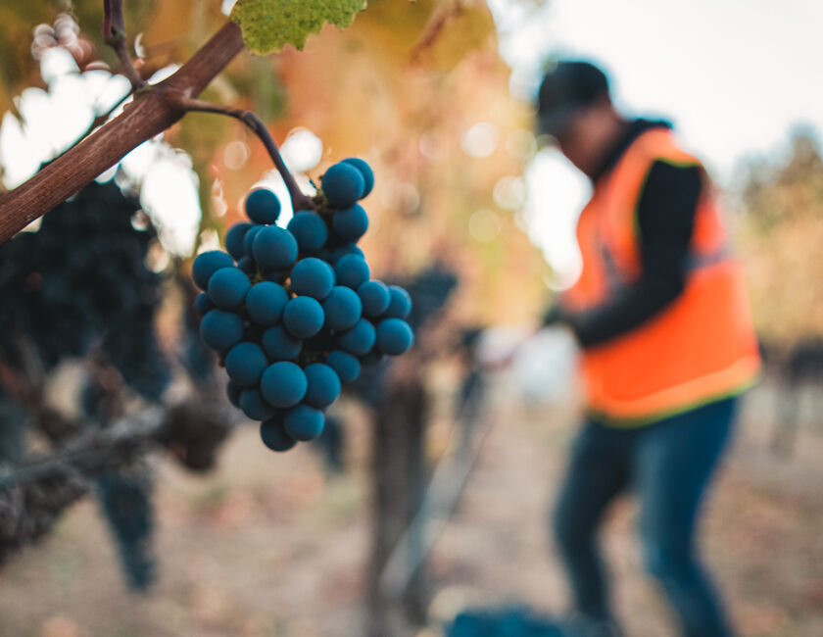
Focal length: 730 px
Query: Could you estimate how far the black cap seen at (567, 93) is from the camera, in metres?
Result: 1.828
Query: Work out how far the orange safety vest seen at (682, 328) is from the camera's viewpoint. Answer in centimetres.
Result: 172.9
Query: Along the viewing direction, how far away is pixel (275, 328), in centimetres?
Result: 78.2
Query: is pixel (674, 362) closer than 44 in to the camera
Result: nope
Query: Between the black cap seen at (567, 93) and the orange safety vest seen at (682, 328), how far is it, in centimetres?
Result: 64.7
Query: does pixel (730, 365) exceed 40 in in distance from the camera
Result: yep
